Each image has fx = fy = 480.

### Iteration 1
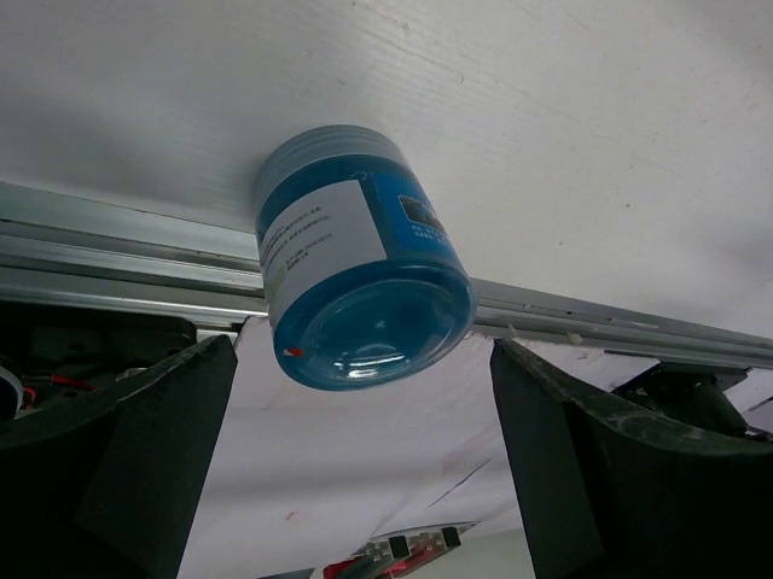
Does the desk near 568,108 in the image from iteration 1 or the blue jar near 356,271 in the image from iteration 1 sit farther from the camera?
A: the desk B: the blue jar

A


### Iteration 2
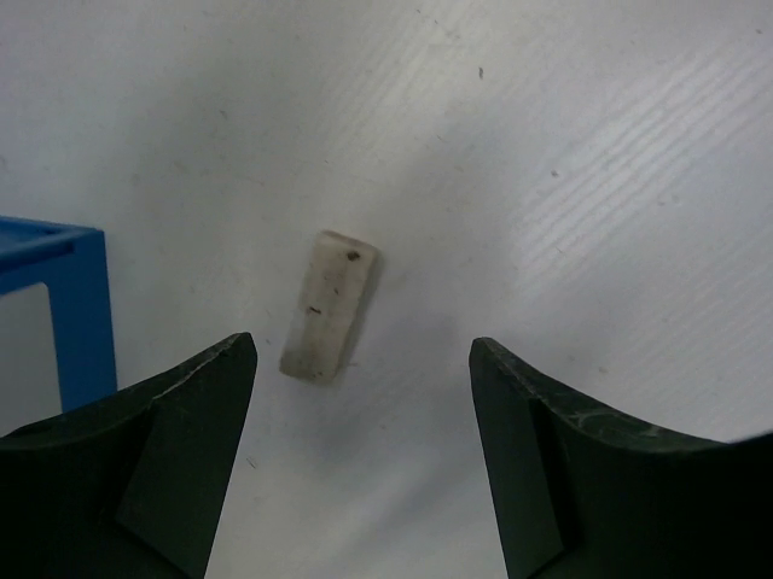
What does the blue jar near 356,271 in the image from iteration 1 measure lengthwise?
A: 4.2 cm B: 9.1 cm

B

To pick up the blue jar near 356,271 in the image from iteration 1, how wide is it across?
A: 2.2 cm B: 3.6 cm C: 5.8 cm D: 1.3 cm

C

